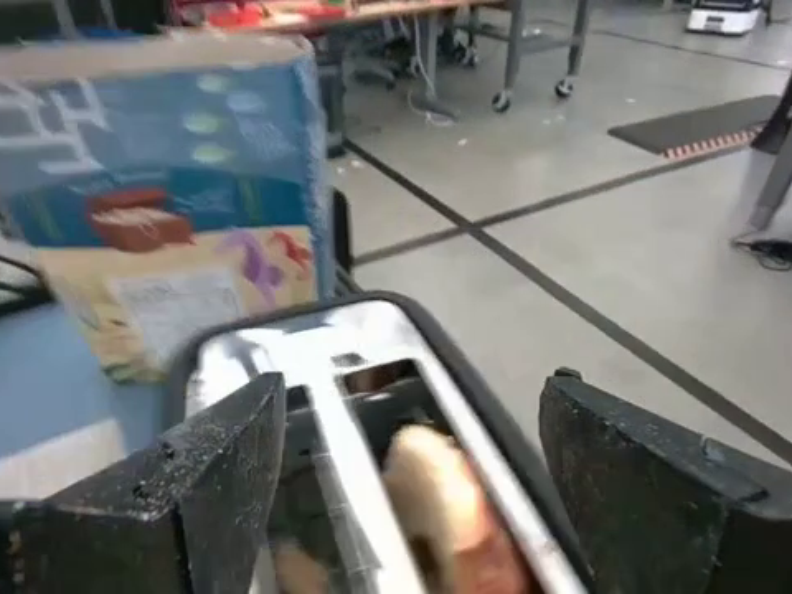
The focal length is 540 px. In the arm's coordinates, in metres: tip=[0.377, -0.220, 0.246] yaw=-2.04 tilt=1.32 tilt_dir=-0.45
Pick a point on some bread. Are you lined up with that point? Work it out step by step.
Bread: at (436, 480)
Going straight down, the gripper lands at: (407, 567)
Error right in the image ≈ 0.010 m
Error up in the image ≈ 0.020 m
Image right, in the arm's axes = (cos(yaw), sin(yaw)) = (cos(-2.04), sin(-2.04)) = (-0.452, -0.892)
Image up, in the arm's axes = (-sin(yaw), cos(yaw)) = (0.892, -0.452)
Move = error right × image right + error up × image up = 0.010 × (-0.452, -0.892) + 0.020 × (0.892, -0.452) = (0.013, -0.018) m
Target = tip + move = (0.377, -0.220) + (0.013, -0.018) = (0.390, -0.238) m
Length of the move = √(0.013² + (-0.018)²) = 0.022 m
Lined up (within 0.02 m)? 0.022 ≥ 0.02, so no
